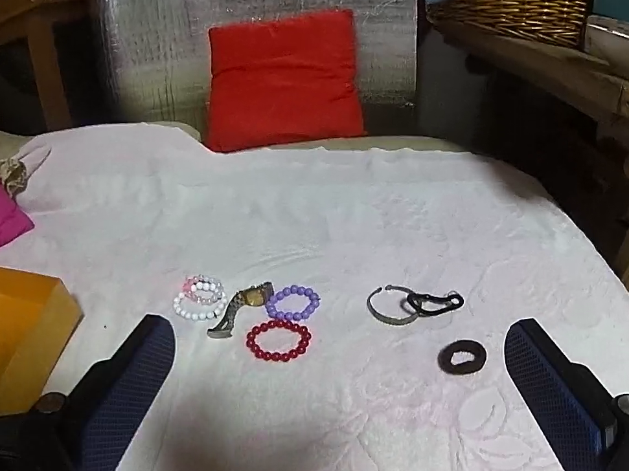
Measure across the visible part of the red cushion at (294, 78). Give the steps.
Actual span ≈ 40.8 cm
Endpoints: (207, 88), (357, 71)
Apparent span = √((357 - 207)² + (88 - 71)²) = 151 px
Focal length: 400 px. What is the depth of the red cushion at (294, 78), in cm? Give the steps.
Distance = focal length · actual span / apparent span = 400 · 40.8 / 151 = 108.1 cm
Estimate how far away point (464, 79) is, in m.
1.171
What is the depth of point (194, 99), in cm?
117.4
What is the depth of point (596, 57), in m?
0.602
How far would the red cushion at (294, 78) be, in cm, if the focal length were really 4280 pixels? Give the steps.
Distance = focal length · actual span / apparent span = 4280 · 40.8 / 151 = 1156.5 cm
